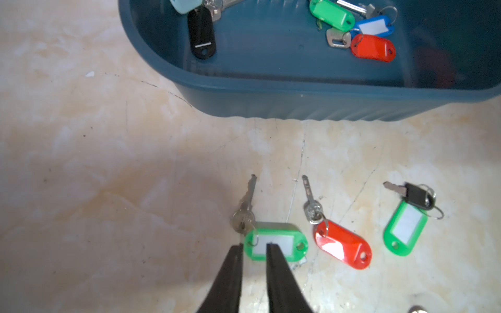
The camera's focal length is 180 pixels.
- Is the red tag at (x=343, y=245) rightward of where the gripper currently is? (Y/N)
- Y
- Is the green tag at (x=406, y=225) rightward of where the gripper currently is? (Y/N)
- Y
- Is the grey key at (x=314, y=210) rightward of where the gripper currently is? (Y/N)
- Y
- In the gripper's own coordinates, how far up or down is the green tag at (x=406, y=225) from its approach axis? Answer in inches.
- 1.1 in down
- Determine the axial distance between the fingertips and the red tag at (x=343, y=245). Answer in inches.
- 1.2 in
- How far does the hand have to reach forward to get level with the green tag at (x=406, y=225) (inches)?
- 1.7 in
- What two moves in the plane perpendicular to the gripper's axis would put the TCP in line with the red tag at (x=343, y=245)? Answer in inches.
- 2.8 in right, then 1.3 in down
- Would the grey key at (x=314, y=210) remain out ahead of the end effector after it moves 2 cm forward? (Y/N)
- Y
